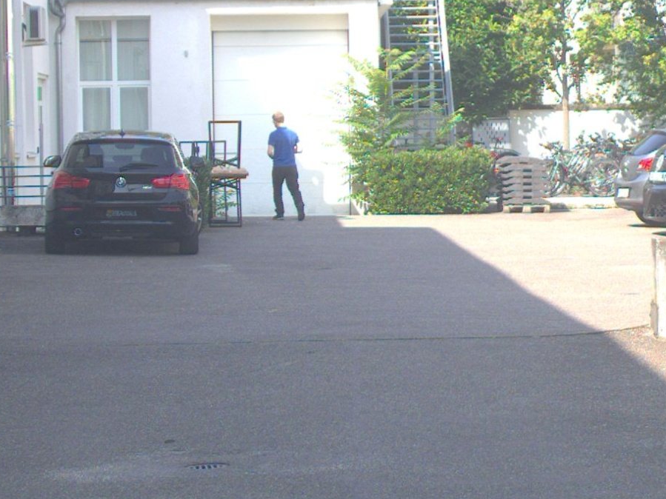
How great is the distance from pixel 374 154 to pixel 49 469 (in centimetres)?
3363

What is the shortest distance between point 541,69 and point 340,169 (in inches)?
449

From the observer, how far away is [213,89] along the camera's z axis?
44.8 meters

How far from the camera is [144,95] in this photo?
4515cm

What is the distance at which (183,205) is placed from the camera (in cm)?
2881

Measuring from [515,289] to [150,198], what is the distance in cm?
672

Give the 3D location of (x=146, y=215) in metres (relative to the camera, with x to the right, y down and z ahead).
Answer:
(-2.11, -0.39, 28.84)

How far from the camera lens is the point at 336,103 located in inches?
1791

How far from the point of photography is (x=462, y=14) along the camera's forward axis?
51877mm

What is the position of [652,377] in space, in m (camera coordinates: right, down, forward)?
(1.83, 0.73, 14.58)

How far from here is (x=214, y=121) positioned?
147 ft

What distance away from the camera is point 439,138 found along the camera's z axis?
51.0 m

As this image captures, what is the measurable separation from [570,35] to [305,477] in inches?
1573

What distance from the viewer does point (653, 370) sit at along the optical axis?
14.9 meters

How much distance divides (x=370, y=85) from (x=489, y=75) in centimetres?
1041

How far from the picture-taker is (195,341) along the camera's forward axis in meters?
17.3

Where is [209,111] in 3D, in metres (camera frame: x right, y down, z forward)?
(-2.18, -2.42, 44.78)
